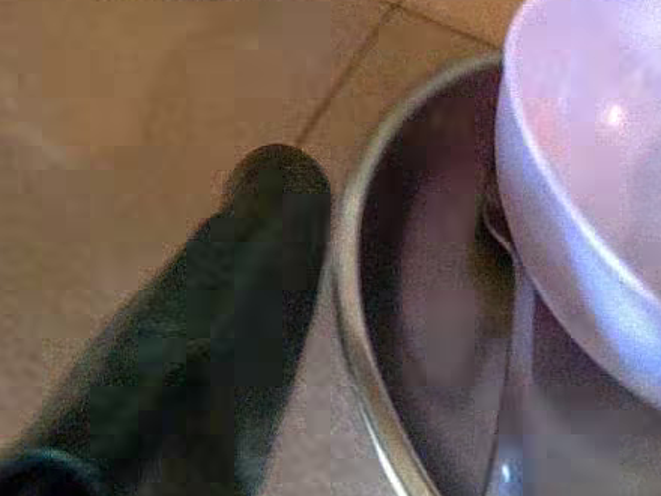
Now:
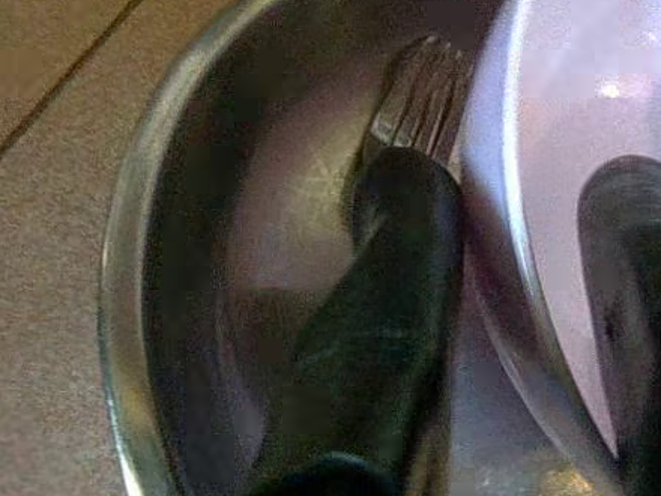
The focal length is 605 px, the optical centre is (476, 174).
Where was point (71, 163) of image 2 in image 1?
hidden
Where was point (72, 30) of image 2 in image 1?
[276, 137]
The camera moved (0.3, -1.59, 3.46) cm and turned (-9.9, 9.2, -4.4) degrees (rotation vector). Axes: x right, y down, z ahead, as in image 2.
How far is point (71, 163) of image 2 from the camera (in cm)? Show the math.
In image 1: hidden, so can't triangulate
Estimated depth ≈ 12.4 cm
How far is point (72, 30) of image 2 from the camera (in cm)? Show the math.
In image 1: (276, 137)
Lens distortion: small
With the camera's turn undone = (276, 137) rotated by (9.9, -9.2, 4.4) degrees = (161, 2)
Parallax in x = 161 - 72 = 89 px
Pixels from centre = 161 - 476 = -315 px
Depth = (focal length * move right - pixels from centre * move ahead) / parallax = (605 * 0.3 - (-315) * 3.46) / 89 = (181.5 - (-1089.9)) / 89 = 1271.4 / 89 = 14.3 cm
